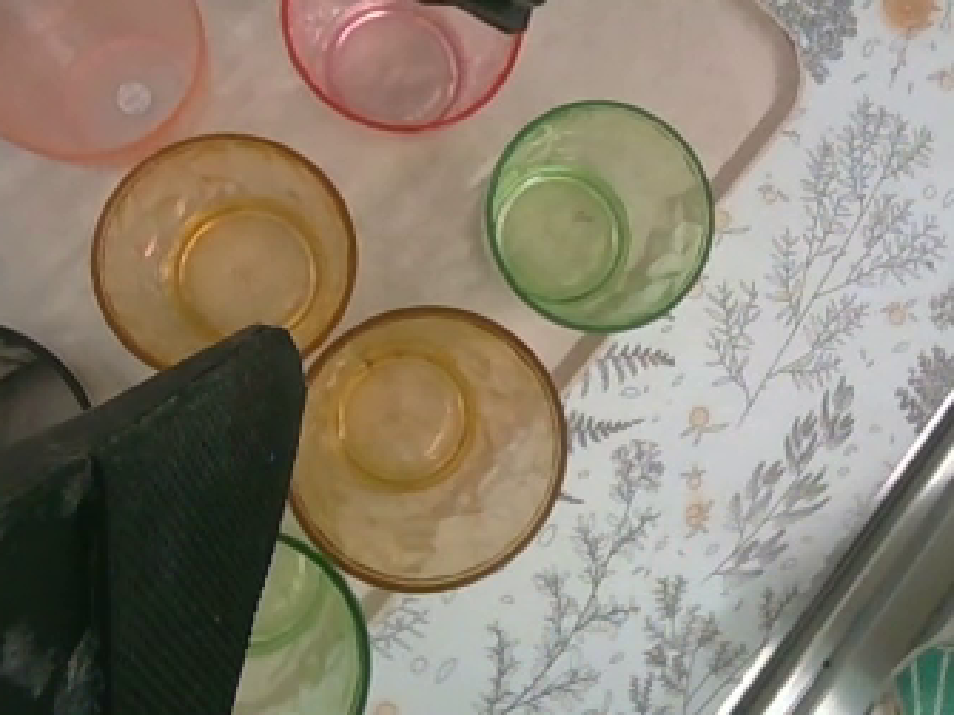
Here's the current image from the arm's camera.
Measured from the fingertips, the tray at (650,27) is 0.371 metres away.
